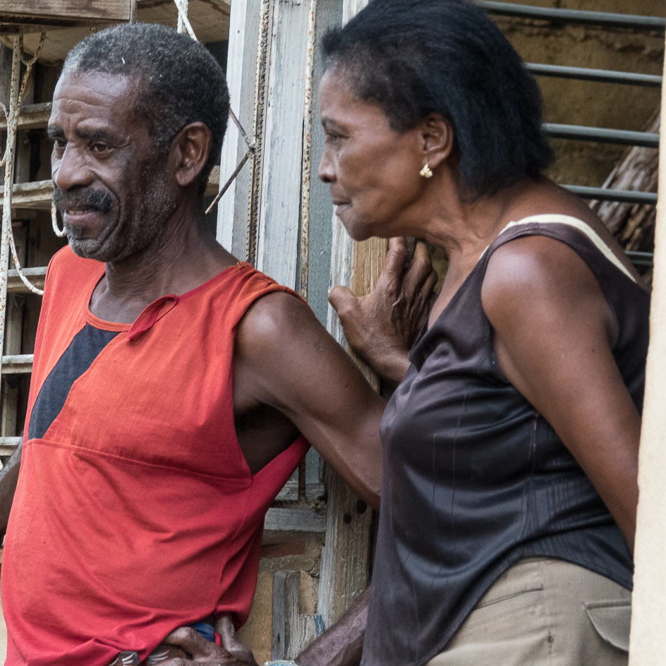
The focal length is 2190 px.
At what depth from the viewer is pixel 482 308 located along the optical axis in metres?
3.10

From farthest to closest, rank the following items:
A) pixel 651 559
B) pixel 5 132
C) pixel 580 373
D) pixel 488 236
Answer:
pixel 5 132
pixel 488 236
pixel 580 373
pixel 651 559

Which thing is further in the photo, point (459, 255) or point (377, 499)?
point (377, 499)

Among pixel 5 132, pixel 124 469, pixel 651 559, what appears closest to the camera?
pixel 651 559

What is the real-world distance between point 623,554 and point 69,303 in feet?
6.46

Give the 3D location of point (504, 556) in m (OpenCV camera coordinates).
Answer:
(0.24, 0.32, 3.12)

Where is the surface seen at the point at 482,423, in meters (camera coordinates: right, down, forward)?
(0.21, 0.13, 3.14)

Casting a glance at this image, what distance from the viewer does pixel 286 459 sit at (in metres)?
4.36

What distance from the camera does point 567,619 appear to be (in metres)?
3.03

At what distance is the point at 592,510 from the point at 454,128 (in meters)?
0.66

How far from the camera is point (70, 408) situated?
4.26 meters

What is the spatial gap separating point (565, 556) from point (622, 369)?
0.93ft

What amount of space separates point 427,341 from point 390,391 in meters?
1.44

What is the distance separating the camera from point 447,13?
3417 millimetres

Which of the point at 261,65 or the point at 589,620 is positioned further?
the point at 261,65

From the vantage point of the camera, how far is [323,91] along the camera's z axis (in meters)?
3.64

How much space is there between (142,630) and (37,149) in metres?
2.88

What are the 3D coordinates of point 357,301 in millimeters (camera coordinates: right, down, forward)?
(52, -67, 4661)

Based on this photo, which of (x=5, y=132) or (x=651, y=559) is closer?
(x=651, y=559)

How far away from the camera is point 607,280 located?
3.06 metres

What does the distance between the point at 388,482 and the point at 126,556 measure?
78cm

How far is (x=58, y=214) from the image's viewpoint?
668cm

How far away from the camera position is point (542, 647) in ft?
9.96
